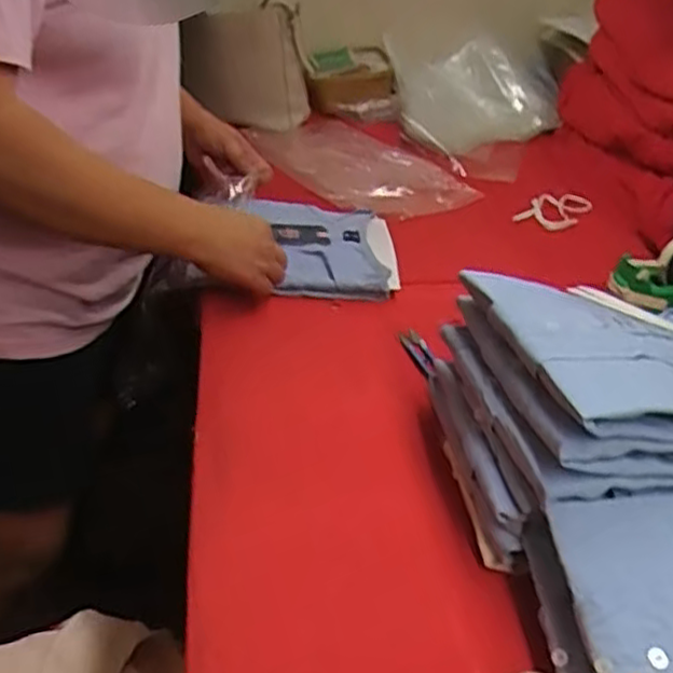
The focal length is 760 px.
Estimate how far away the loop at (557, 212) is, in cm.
118.8
